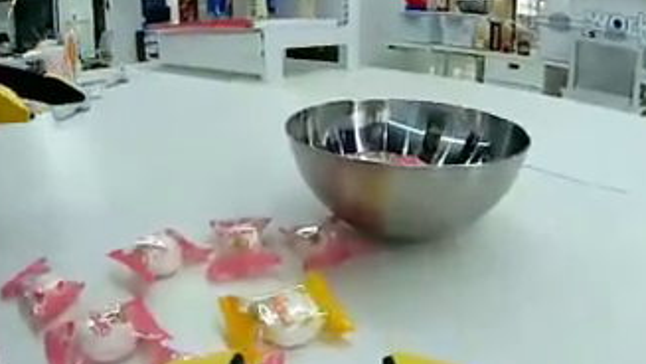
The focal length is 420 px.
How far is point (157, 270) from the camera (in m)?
0.27
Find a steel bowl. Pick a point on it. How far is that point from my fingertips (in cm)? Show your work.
Where the fingertips would meet: pixel (347, 326), depth ≈ 12.8 cm
Steel bowl: pixel (402, 169), depth ≈ 24.7 cm
Ahead = object depth - fingertip depth = 24.7 - 12.8 = 11.9 cm
Right of the fingertips ≈ 4.3 cm
Down from the fingertips ≈ -4.8 cm
Straight-line distance = √(ahead² + right² + down²) = √(11.9² + 4.3² + (-4.8)²) = 13.5 cm
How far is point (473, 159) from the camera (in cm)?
34.9
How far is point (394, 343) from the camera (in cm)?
22.1
